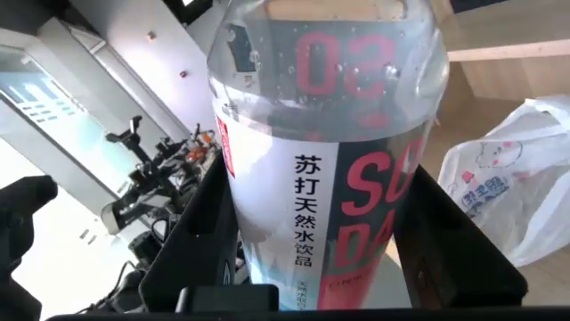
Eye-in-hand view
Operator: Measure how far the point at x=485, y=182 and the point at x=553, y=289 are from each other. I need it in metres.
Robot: 0.215
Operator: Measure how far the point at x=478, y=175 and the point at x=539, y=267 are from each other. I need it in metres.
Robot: 0.191
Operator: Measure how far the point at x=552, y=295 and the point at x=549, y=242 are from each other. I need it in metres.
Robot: 0.075
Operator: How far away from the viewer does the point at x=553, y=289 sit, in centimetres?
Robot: 42.2
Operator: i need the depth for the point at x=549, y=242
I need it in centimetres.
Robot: 42.3
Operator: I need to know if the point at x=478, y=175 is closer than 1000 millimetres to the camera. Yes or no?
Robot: yes
